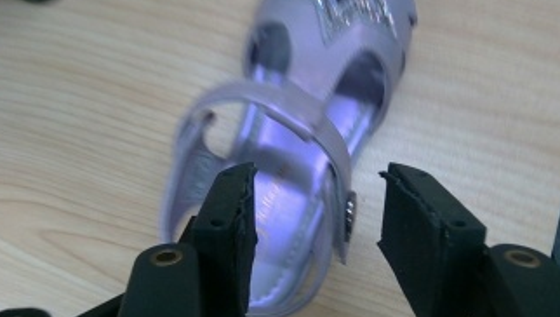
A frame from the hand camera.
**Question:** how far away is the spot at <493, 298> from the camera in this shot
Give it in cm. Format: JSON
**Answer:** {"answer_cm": 6.4}

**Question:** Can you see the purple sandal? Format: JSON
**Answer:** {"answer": true}

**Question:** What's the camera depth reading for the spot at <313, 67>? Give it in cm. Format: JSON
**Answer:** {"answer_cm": 14.1}

